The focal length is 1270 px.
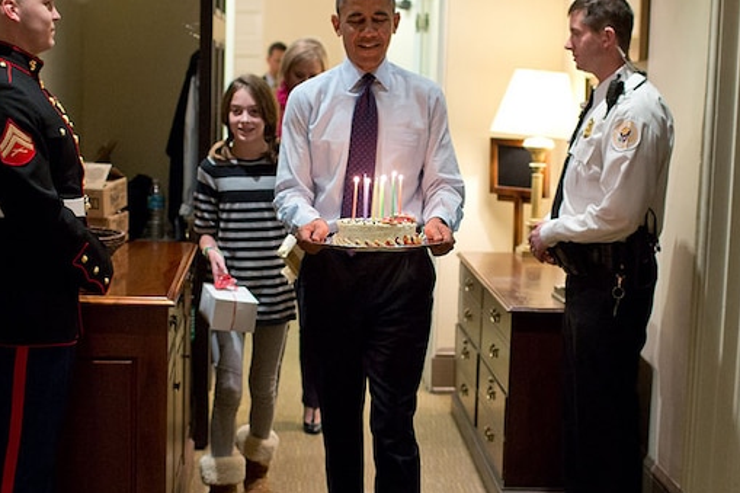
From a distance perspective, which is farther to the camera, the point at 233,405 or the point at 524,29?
the point at 524,29

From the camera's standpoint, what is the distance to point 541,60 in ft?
18.3

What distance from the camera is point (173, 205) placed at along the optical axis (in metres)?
5.29

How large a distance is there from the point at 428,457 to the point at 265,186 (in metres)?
1.39

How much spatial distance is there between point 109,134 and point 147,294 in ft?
7.70

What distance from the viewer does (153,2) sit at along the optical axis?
18.2ft

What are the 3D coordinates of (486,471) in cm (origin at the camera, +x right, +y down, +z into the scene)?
(41, 79, 445)

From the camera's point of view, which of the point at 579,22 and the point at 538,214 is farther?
the point at 538,214

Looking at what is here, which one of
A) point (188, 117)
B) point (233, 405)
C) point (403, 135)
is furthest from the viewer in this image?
point (188, 117)

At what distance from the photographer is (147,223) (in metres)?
5.07

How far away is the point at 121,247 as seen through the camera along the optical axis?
14.5 ft

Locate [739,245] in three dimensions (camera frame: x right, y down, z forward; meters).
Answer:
(1.06, 0.00, 3.65)

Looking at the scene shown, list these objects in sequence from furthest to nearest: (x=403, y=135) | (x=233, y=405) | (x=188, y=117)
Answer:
1. (x=188, y=117)
2. (x=233, y=405)
3. (x=403, y=135)

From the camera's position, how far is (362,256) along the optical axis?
318cm

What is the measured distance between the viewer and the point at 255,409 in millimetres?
4096

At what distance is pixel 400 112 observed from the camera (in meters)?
3.28

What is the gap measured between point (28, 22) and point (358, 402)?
1.27m

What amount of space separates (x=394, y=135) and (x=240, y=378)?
1.14 meters

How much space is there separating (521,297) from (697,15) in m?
1.08

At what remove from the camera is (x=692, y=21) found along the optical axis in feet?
12.5

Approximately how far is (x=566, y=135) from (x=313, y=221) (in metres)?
2.20

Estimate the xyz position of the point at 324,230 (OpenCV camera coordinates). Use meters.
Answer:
(-0.11, -0.04, 3.04)

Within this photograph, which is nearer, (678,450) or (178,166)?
(678,450)
